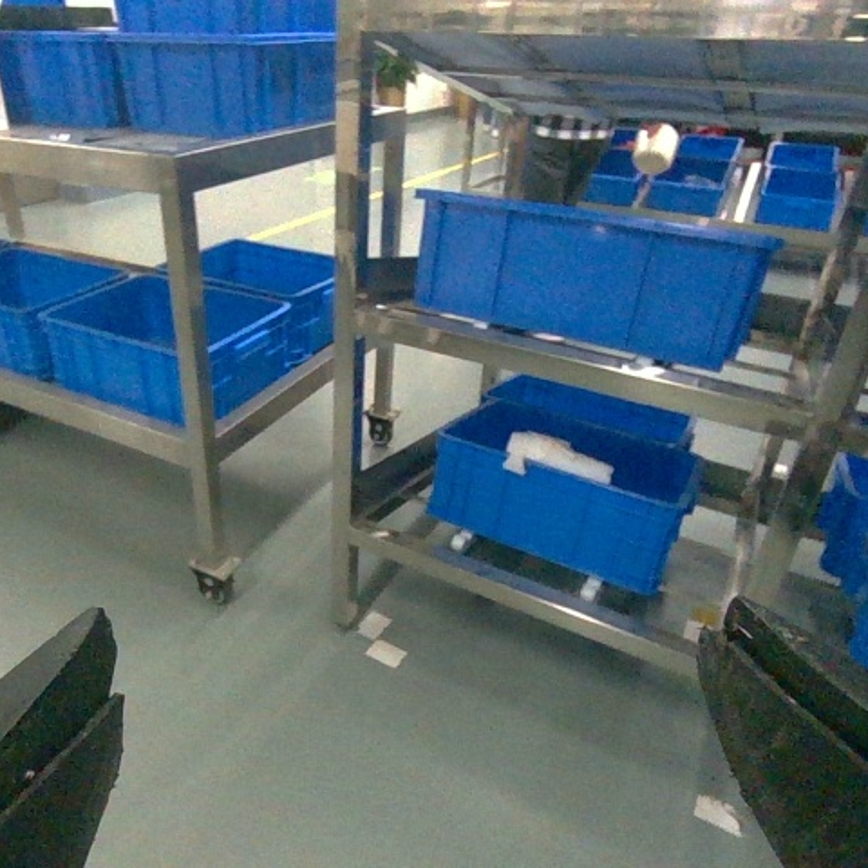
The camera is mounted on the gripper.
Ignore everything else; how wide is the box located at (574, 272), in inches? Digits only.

6.6

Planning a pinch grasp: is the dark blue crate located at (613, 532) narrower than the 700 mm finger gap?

yes

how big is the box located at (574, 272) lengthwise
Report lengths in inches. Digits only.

17.8

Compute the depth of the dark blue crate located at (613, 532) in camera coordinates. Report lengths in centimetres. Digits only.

118.3

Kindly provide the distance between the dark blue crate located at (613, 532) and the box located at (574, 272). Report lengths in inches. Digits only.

17.2

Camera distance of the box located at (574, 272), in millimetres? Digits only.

991

